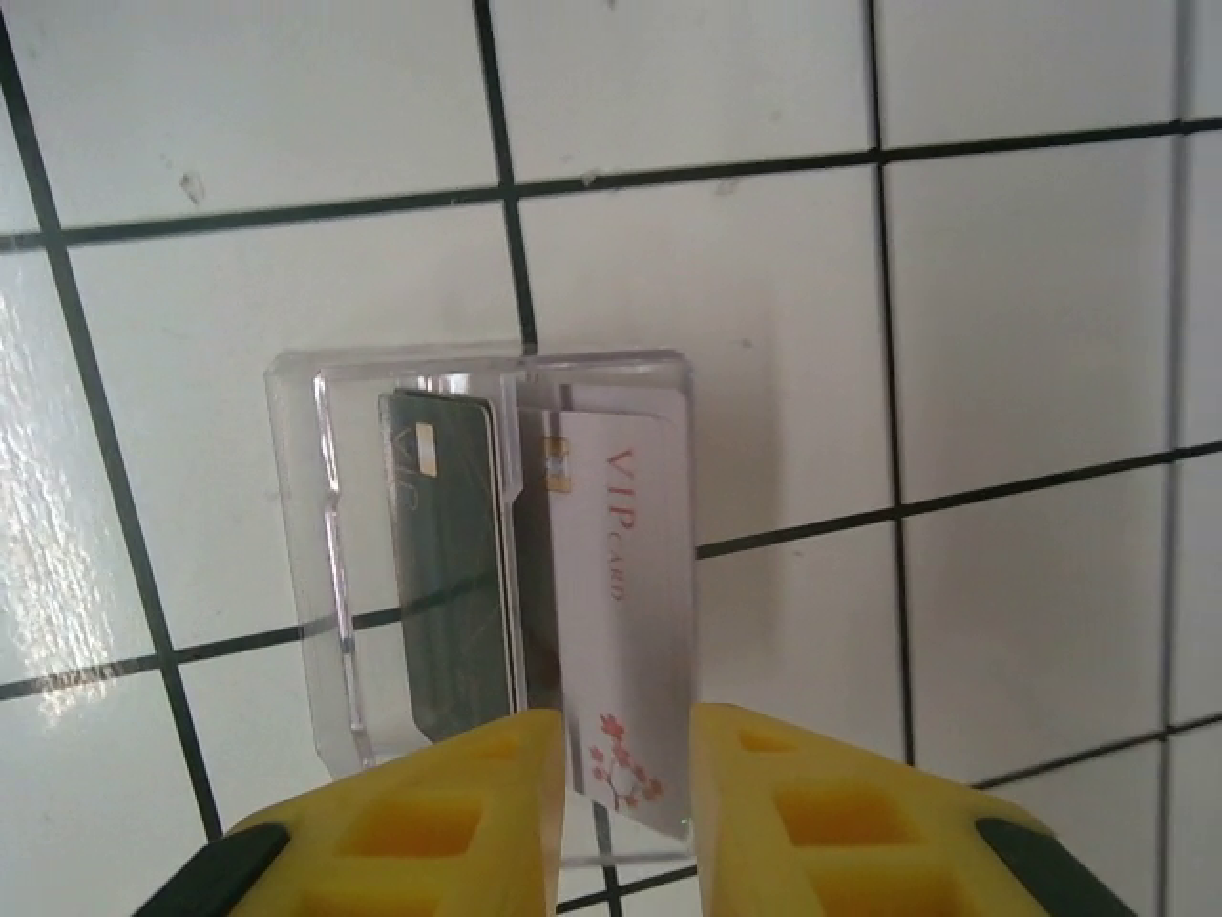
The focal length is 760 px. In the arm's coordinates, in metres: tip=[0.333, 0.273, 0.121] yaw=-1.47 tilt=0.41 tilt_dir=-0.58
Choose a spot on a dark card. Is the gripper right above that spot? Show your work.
Dark card: at (449, 574)
Spot straight below the gripper: (540, 587)
Gap right in the image ≈ -0.018 m
Gap up in the image ≈ 0.003 m
Image right, in the arm's axes = (cos(yaw), sin(yaw)) = (cos(-1.47), sin(-1.47)) = (0.101, -0.995)
Image up, in the arm's axes = (-sin(yaw), cos(yaw)) = (0.995, 0.101)
Move = gap right × image right + gap up × image up = -0.018 × (0.101, -0.995) + 0.003 × (0.995, 0.101) = (0.001, 0.018) m
New position = tip + move = (0.333, 0.273) + (0.001, 0.018) = (0.334, 0.291) m
Length of the move = √(0.001² + 0.018²) = 0.018 m
Lined up (within 0.02 m)? 0.018 < 0.02, so yes
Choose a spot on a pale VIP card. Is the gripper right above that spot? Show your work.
Pale VIP card: at (621, 574)
Spot straight below the gripper: (540, 587)
Gap right in the image ≈ 0.015 m
Gap up in the image ≈ 0.005 m
Image right, in the arm's axes = (cos(yaw), sin(yaw)) = (cos(-1.47), sin(-1.47)) = (0.101, -0.995)
Image up, in the arm's axes = (-sin(yaw), cos(yaw)) = (0.995, 0.101)
Move = gap right × image right + gap up × image up = 0.015 × (0.101, -0.995) + 0.005 × (0.995, 0.101) = (0.006, -0.014) m
New position = tip + move = (0.333, 0.273) + (0.006, -0.014) = (0.339, 0.259) m
Length of the move = √(0.006² + (-0.014)²) = 0.015 m
Lined up (within 0.02 m)? 0.015 < 0.02, so yes
